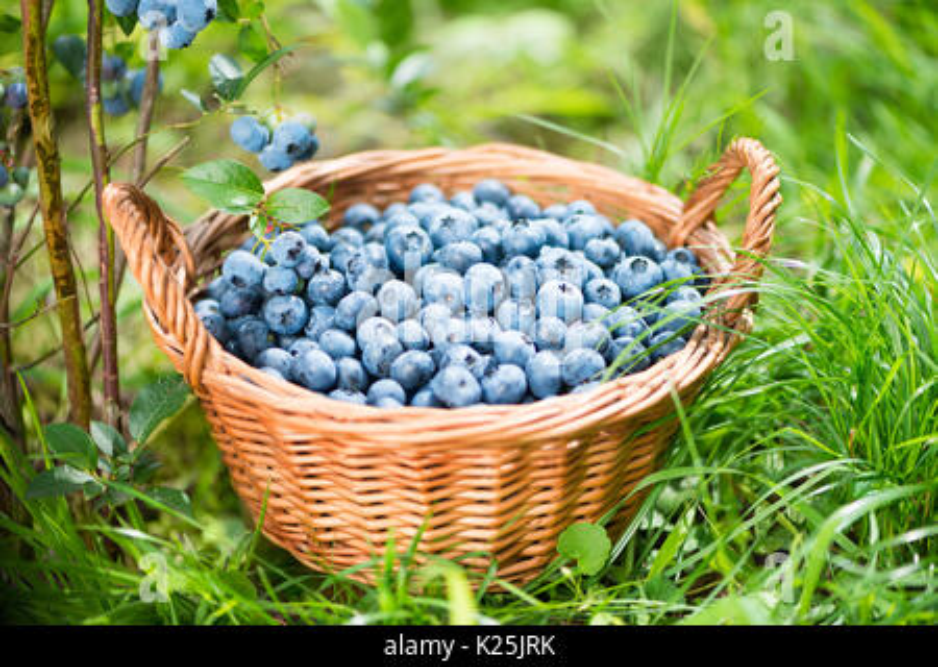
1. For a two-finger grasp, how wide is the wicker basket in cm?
About 19.0 centimeters.
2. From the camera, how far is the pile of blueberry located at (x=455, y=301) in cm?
The depth is 44.5 centimeters.
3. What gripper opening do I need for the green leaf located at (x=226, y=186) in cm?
Something like 1.7 centimeters.
